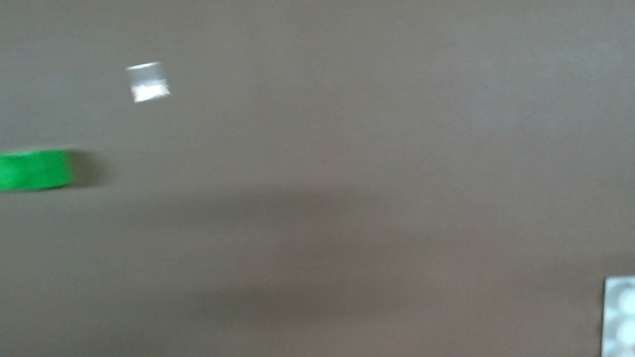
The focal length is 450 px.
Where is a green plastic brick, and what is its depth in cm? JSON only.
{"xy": [27, 169], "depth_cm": 35.9}
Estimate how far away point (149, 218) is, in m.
0.413
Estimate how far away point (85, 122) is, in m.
0.396
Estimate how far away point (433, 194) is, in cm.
40.7
